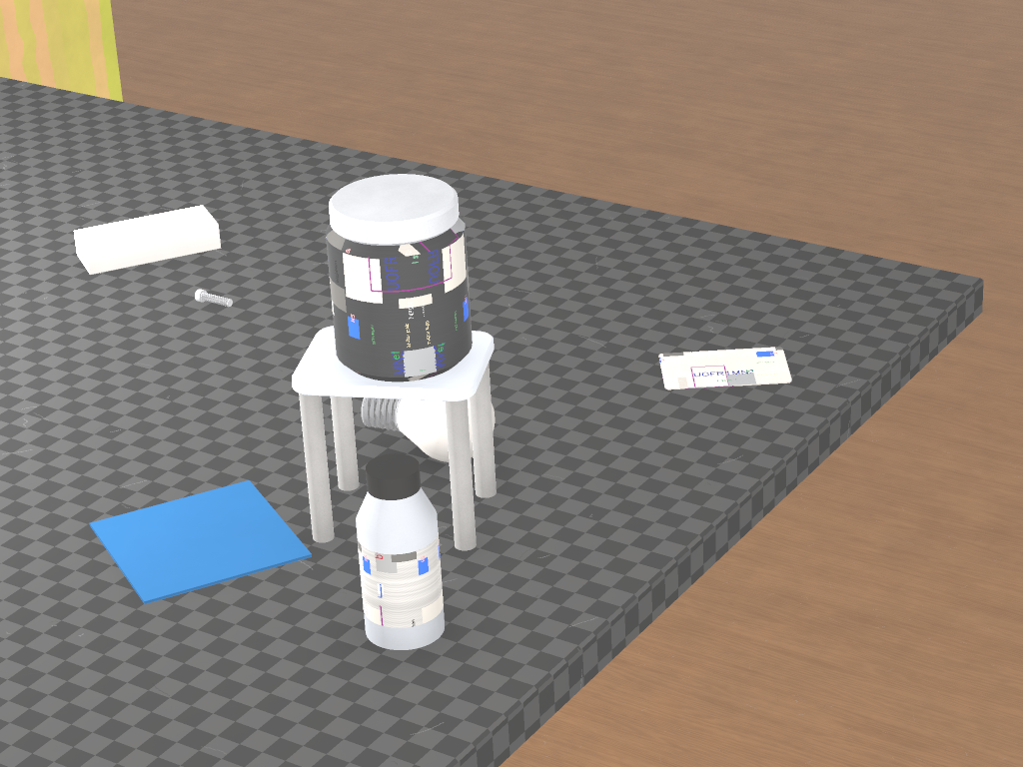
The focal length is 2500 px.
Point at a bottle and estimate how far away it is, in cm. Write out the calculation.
Location: (399, 556)
Opposite edges: (391, 453), (406, 650)
Apparent size = sqrt((406 - 391)**2 + (650 - 453)**2) = 198 px
Physical size ~ 11.3 cm
Depth = focal length * physical size / apparent size = 2500 * 11.3 / 198 = 142.7 cm
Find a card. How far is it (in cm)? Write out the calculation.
Location: (724, 368)
Opposite edges: (661, 371), (787, 364)
Apparent size = sqrt((787 - 661)**2 + (371 - 364)**2) = 126 px
Physical size ~ 8.6 cm
Depth = focal length * physical size / apparent size = 2500 * 8.6 / 126 = 170.6 cm
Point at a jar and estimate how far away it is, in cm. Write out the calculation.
Location: (399, 278)
Opposite edges: (391, 175), (407, 381)
Apparent size = sqrt((407 - 391)**2 + (381 - 175)**2) = 207 px
Physical size ~ 12.3 cm
Depth = focal length * physical size / apparent size = 2500 * 12.3 / 207 = 148.6 cm
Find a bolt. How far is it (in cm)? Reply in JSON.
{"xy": [212, 298], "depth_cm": 183.7}
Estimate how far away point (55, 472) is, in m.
1.622
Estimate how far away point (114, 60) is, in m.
3.320
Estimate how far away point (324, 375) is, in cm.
148.4
